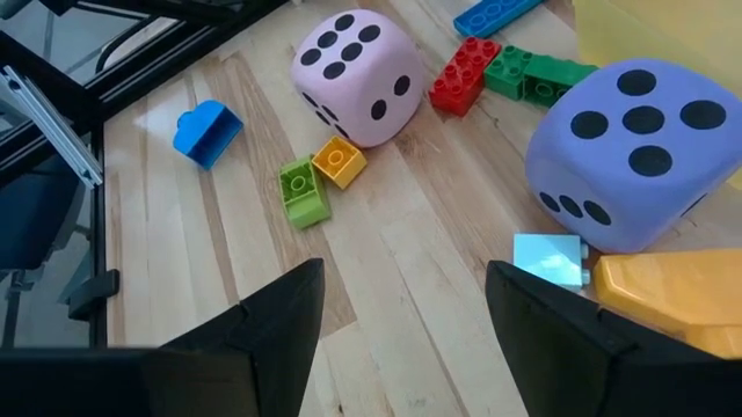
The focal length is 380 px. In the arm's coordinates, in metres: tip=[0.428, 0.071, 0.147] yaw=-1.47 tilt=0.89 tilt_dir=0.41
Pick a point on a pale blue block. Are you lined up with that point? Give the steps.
Pale blue block: pixel (547, 257)
Spot straight below the gripper: (475, 344)
Gap right in the image ≈ 0.051 m
Gap up in the image ≈ 0.047 m
Image right, in the arm's axes = (cos(yaw), sin(yaw)) = (cos(-1.47), sin(-1.47)) = (0.101, -0.995)
Image up, in the arm's axes = (-sin(yaw), cos(yaw)) = (0.995, 0.101)
Move = gap right × image right + gap up × image up = 0.051 × (0.101, -0.995) + 0.047 × (0.995, 0.101) = (0.052, -0.046) m
Target = tip + move = (0.428, 0.071) + (0.052, -0.046) = (0.480, 0.025) m
Distance to move = √(0.052² + (-0.046)²) = 0.069 m
Lined up (within 0.02 m)? 0.069 ≥ 0.02, so no
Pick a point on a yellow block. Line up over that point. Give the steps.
Yellow block: pixel (673, 294)
Spot straight below the gripper: (475, 344)
Gap right in the image ≈ 0.104 m
Gap up in the image ≈ 0.016 m
Image right, in the arm's axes = (cos(yaw), sin(yaw)) = (cos(-1.47), sin(-1.47)) = (0.101, -0.995)
Image up, in the arm's axes = (-sin(yaw), cos(yaw)) = (0.995, 0.101)
Move = gap right × image right + gap up × image up = 0.104 × (0.101, -0.995) + 0.016 × (0.995, 0.101) = (0.026, -0.102) m
Target = tip + move = (0.428, 0.071) + (0.026, -0.102) = (0.454, -0.031) m
Distance to move = √(0.026² + (-0.102)²) = 0.105 m
Lined up before the move (within 0.02 m)? 0.105 ≥ 0.02, so no
